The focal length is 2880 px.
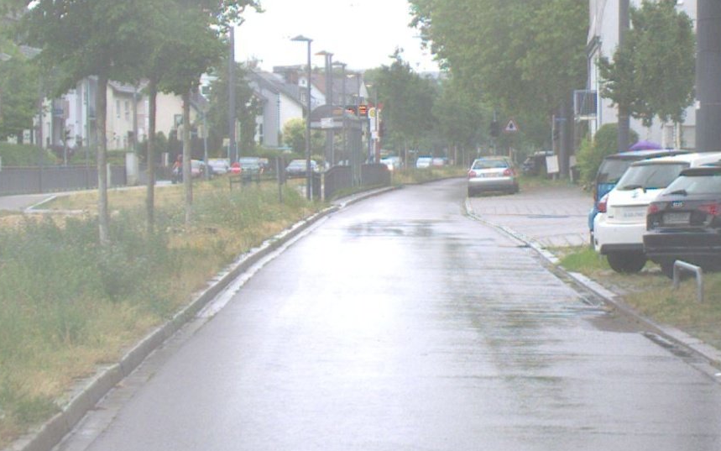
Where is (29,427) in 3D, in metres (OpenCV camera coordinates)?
(-1.64, 1.00, 14.28)

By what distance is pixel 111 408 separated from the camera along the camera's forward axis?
662 inches

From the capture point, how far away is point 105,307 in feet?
75.1

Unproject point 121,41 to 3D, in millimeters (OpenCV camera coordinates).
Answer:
(-2444, -1865, 29410)

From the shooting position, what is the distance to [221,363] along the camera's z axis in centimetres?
2085

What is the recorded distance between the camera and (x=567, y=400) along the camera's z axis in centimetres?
1799

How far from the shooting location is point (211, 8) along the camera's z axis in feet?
118

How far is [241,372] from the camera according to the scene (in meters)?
20.2

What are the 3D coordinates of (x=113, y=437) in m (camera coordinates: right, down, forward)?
(-1.30, 1.11, 15.22)

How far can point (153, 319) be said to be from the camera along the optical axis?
2244 cm

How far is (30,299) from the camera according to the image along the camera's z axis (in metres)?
22.4

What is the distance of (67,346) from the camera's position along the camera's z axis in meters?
19.4

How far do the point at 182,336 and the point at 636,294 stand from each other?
10.5m
